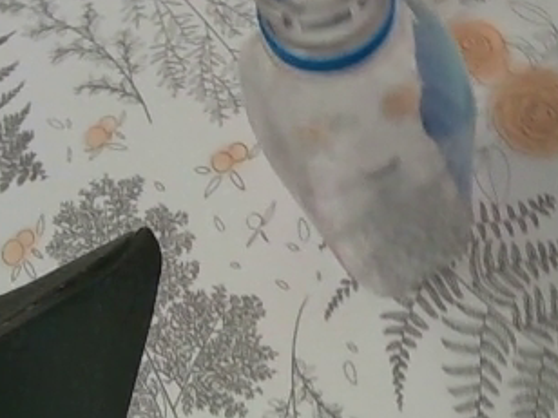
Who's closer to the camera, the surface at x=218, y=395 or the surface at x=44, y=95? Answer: the surface at x=218, y=395
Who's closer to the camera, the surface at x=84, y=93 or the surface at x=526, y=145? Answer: the surface at x=526, y=145
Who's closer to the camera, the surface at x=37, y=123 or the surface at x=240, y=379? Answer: the surface at x=240, y=379
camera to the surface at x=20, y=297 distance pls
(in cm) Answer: about 11.3 centimeters
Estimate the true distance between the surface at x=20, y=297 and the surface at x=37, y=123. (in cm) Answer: about 24.5 centimeters
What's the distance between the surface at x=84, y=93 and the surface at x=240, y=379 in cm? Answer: about 15.2 centimeters
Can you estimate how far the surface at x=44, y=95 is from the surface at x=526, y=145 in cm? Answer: about 22.0 centimeters
